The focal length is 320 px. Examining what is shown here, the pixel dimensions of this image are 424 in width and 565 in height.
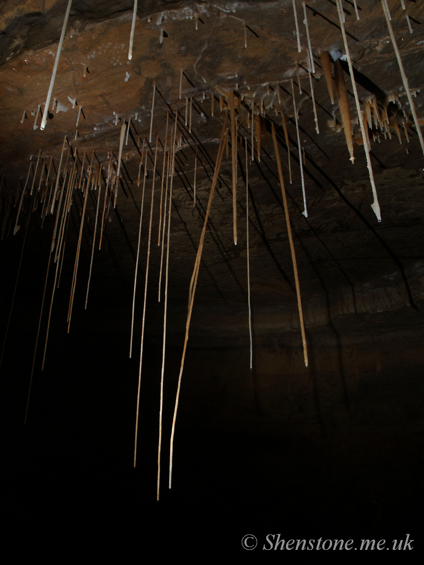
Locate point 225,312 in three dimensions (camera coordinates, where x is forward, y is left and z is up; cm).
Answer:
(550, -23, -51)

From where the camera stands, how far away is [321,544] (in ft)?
13.7

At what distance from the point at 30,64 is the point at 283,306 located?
4337mm

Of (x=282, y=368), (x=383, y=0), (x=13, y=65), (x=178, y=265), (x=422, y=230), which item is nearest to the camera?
(x=383, y=0)

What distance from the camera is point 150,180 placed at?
2.86 metres

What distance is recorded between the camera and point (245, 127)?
2.30m

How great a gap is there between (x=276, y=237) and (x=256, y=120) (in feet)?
5.21

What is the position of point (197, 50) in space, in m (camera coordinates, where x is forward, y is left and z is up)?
(1.86, 0.09, 1.33)

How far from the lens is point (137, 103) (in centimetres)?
220

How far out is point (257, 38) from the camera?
179 cm

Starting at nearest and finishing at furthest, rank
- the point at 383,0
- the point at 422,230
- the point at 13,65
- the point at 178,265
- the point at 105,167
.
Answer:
1. the point at 383,0
2. the point at 13,65
3. the point at 105,167
4. the point at 422,230
5. the point at 178,265

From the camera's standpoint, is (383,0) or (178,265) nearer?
(383,0)

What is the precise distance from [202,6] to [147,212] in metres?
1.85

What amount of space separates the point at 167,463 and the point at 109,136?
471 cm

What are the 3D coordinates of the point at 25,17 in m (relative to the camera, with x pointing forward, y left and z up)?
(1.72, 0.99, 1.41)

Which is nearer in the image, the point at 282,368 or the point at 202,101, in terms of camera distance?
the point at 202,101

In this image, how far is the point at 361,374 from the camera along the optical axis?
4.61m

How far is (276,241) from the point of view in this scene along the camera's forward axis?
3742 millimetres

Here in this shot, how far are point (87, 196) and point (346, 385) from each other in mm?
4194

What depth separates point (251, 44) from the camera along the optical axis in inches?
71.7

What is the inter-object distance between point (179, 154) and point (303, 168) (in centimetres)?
102

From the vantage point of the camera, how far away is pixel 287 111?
2186mm

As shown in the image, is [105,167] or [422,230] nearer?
[105,167]
